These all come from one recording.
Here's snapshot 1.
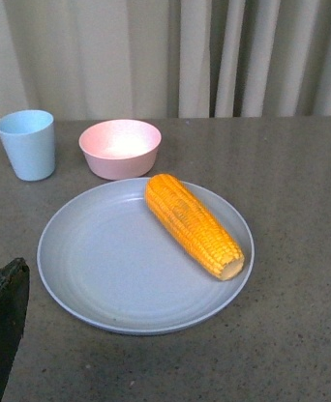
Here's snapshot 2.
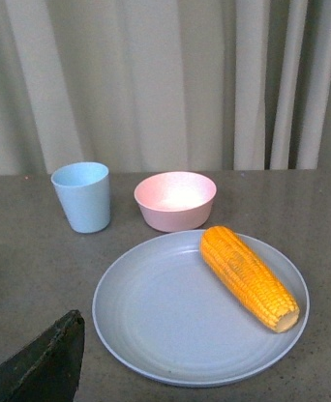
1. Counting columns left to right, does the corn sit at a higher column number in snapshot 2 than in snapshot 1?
yes
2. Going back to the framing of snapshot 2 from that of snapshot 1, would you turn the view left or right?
left
